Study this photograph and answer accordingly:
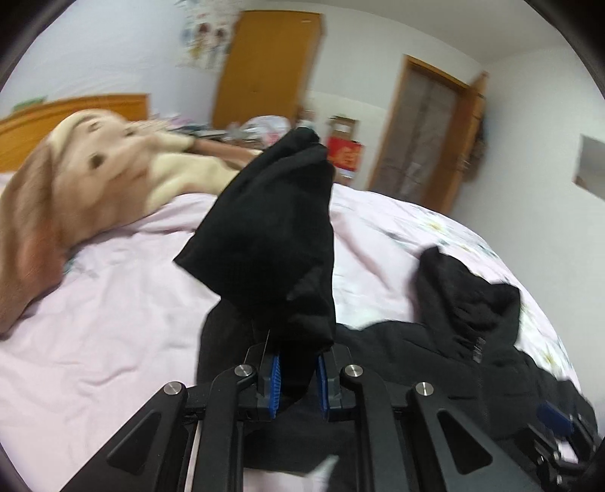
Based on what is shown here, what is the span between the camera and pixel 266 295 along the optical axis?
84 mm

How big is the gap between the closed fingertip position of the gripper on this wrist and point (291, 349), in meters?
0.031

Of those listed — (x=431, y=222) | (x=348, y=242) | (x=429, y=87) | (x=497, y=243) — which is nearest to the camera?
(x=348, y=242)

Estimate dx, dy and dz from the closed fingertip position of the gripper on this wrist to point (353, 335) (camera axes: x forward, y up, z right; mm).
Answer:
(134, -50, 65)

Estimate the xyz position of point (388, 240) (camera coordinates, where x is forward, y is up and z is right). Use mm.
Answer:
(573, 63, 230)

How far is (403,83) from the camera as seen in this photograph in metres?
1.862

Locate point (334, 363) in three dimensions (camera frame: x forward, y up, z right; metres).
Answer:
(0.085, -0.039, 0.013)

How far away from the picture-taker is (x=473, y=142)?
4.823 ft

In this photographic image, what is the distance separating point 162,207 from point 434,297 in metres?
0.594

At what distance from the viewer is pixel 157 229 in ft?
1.471

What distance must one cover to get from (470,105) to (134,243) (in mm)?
2815

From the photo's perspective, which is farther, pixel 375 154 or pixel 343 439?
pixel 375 154

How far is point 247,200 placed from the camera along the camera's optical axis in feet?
0.257

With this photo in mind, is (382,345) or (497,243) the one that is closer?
(382,345)

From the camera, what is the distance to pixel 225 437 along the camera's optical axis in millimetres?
46

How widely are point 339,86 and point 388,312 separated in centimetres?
266.1

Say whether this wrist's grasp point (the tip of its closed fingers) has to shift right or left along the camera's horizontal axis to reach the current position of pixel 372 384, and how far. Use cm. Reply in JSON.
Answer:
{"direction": "right", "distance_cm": 2.4}

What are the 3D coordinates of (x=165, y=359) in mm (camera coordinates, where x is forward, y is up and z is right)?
(241, -120, -170)

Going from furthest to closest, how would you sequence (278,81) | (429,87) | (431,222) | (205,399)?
(429,87) > (278,81) > (431,222) > (205,399)

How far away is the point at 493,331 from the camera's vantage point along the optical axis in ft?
1.023

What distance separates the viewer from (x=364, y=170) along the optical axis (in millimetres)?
2466

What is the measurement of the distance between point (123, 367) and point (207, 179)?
1.626 feet

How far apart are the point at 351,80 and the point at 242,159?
7.418 ft

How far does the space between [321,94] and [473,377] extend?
2758mm

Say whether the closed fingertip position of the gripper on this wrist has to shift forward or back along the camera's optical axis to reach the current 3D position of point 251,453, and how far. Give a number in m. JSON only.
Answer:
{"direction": "forward", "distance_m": 0.035}

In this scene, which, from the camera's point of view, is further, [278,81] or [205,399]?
[278,81]

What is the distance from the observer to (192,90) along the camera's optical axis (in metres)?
1.389
